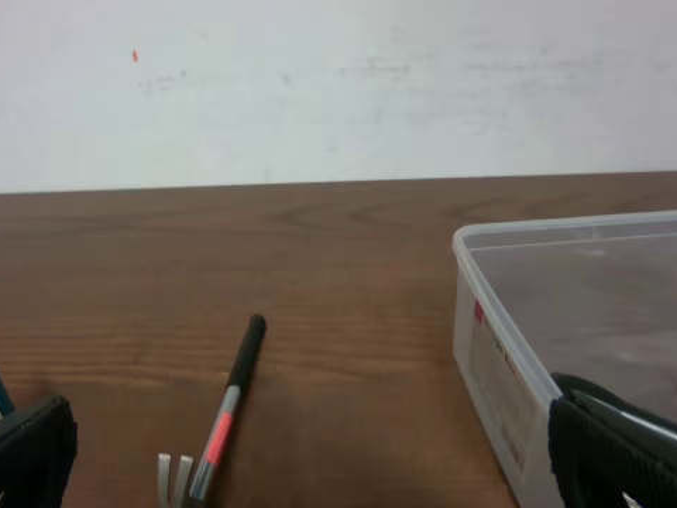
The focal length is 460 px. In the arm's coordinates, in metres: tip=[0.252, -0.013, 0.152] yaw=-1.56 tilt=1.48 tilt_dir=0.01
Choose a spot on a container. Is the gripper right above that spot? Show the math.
Container: pixel (608, 298)
Where the gripper would land: below the image
Offset right in the image ~ 0.219 m
Offset up in the image ~ 0.223 m
Image right, in the arm's axes = (cos(yaw), sin(yaw)) = (cos(-1.56), sin(-1.56)) = (0.011, -1.000)
Image up, in the arm's axes = (-sin(yaw), cos(yaw)) = (1.000, 0.011)
Move = offset right * image right + offset up * image up = 0.219 * (0.011, -1.000) + 0.223 * (1.000, 0.011) = (0.225, -0.217) m
Target = tip + move = (0.252, -0.013) + (0.225, -0.217) = (0.477, -0.230) m
Length of the move = sqrt(0.225**2 + (-0.217)**2) = 0.313 m
Lined up (within 0.02 m)? 0.313 >= 0.02, so no
